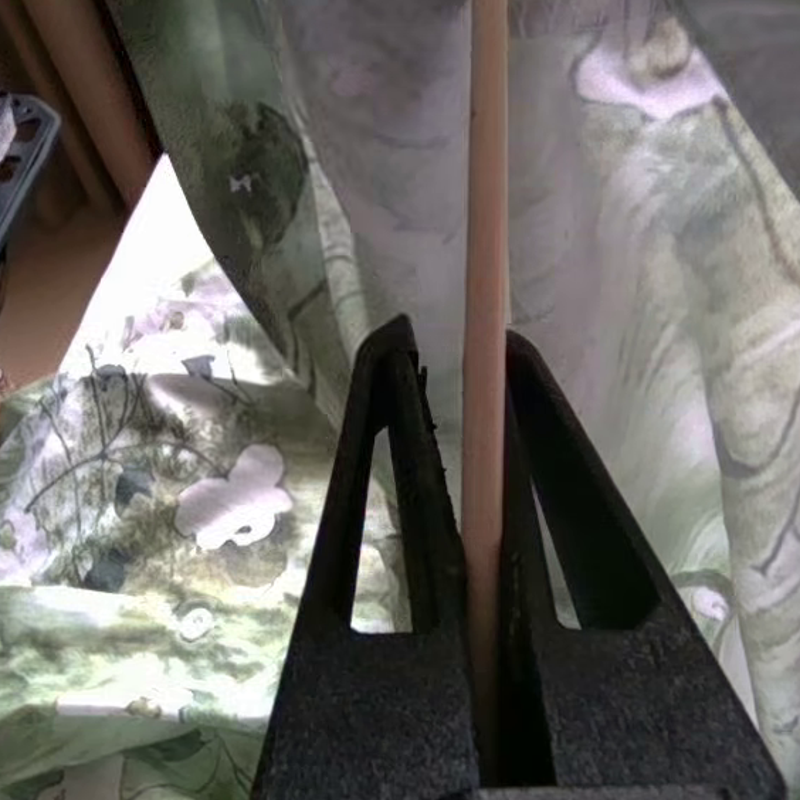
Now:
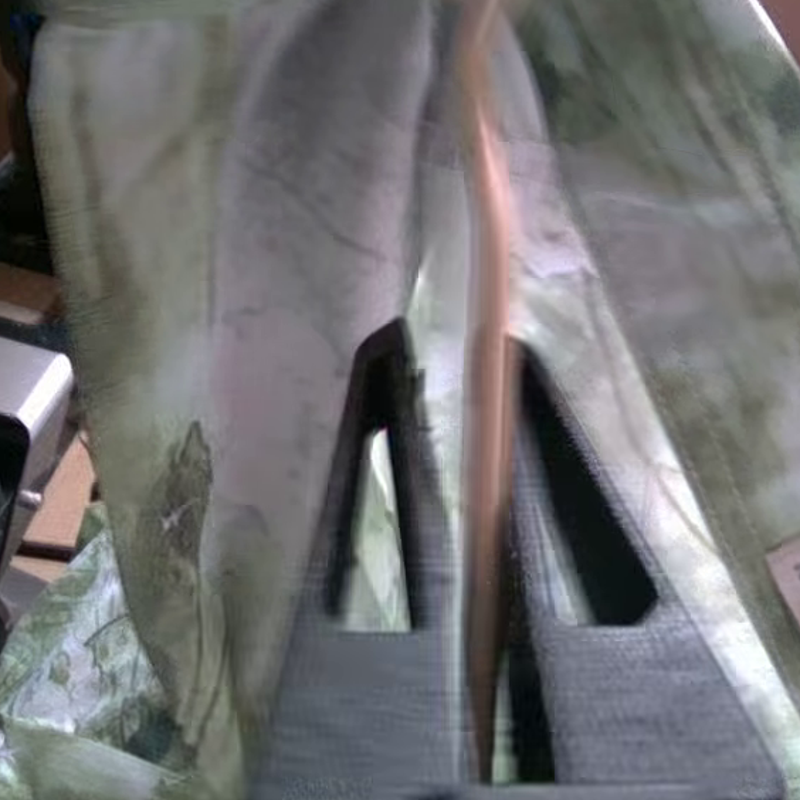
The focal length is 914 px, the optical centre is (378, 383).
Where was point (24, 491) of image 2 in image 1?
out of view
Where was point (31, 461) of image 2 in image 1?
out of view
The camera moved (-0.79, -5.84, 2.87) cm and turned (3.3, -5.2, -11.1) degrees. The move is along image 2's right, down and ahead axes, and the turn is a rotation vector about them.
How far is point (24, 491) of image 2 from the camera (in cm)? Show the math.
In image 1: out of view, so can't triangulate
Depth: about 52.2 cm
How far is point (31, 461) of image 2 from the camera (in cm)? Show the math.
In image 1: out of view, so can't triangulate
Depth: about 51.7 cm
